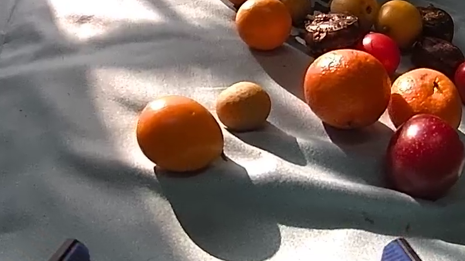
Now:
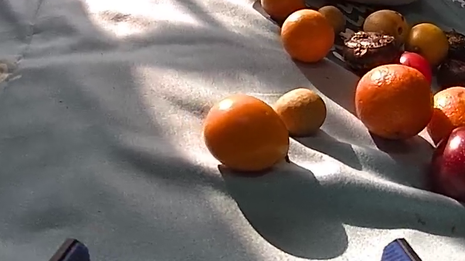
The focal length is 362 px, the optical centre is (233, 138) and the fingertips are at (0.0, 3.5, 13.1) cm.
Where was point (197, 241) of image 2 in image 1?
[127, 244]
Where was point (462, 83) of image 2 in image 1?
[431, 64]
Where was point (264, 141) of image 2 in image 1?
[194, 140]
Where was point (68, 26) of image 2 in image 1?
[36, 32]
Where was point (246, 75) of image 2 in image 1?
[198, 69]
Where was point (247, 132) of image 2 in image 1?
[175, 133]
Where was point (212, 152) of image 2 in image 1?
[145, 154]
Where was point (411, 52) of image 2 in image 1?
[378, 32]
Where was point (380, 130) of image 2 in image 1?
[331, 121]
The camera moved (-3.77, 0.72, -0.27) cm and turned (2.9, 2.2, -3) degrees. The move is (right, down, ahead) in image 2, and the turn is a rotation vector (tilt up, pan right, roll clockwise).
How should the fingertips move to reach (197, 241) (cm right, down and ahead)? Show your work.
Match in image 1: (127, 244)
Lens distortion: small
Corrected for the turn = (127, 244) rotated by (-2.9, -2.2, 3) degrees = (104, 259)
Parallax in x = 104 - 197 = -93 px
Pixels from centre = 104 - 233 = -129 px
Depth = (focal length · move right - pixels from centre · move ahead) / parallax = (362 · (-3.77) - (-129) · (-0.27)) / (-93) = (-1364.74 - 34.83) / (-93) = -1399.57 / (-93) = 15.0 cm
Right of the camera ≈ -1.5 cm
Down from the camera ≈ 4.4 cm
Offset = (right, down, depth) - fingertips = (-1.5, 4.4, 15.0) - (0.0, 3.5, 13.1) = (-1.5, 0.9, 1.9) cm
Between the fingers? no
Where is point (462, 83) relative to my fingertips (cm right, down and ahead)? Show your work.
Match in image 1: (431, 64)
Lens distortion: too large to triangulate
Depth by eye ≈ 23.3 cm
Right of the camera ≈ 17.4 cm
Down from the camera ≈ -4.2 cm
Offset = (right, down, depth) - fingertips = (17.4, -4.2, 23.3) - (0.0, 3.5, 13.1) = (17.4, -7.7, 10.2) cm
Between the fingers? no
